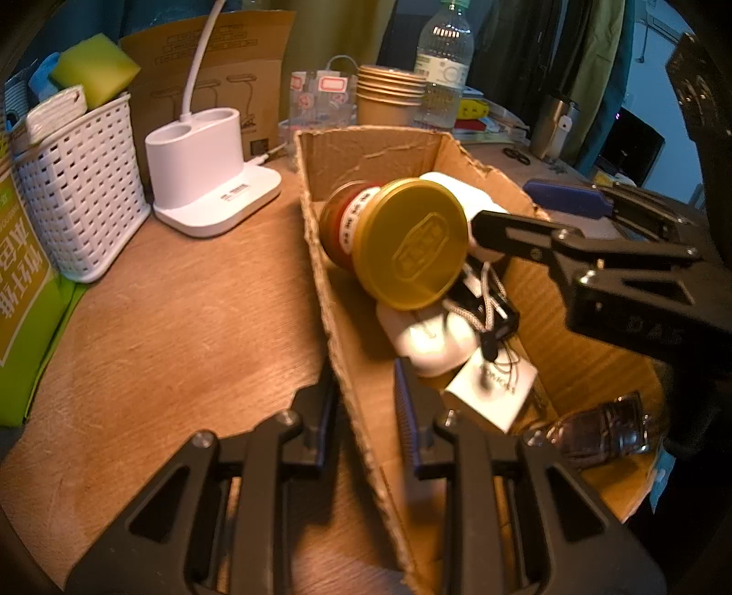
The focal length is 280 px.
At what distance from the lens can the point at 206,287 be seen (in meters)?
0.153

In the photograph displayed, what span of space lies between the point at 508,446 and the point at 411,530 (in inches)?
2.45

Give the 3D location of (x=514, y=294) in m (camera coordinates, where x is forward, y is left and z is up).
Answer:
(0.159, -0.095, 0.001)

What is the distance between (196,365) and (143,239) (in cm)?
13.1

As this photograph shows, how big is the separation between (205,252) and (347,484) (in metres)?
0.166

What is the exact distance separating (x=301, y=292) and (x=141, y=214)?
0.546 feet

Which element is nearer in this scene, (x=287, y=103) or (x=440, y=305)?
(x=440, y=305)

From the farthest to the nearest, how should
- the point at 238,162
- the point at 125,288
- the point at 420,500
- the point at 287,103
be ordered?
the point at 287,103 > the point at 238,162 > the point at 125,288 > the point at 420,500

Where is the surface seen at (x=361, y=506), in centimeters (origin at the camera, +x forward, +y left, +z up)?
(9.4, 0.1, -9.0)

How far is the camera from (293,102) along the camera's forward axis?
0.206 meters

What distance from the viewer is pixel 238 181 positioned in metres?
0.212

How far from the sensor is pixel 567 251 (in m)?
0.078

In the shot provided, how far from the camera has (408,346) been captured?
0.412 ft

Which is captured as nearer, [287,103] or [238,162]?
[238,162]

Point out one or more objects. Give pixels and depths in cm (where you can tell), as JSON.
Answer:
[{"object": "small glass bottle", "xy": [604, 430]}, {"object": "cardboard box", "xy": [369, 374], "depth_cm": 13.4}, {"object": "white tag", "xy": [492, 388], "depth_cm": 10.9}]

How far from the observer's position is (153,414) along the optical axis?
9.9cm

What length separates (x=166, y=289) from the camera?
0.480ft

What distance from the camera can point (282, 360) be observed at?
0.133 metres
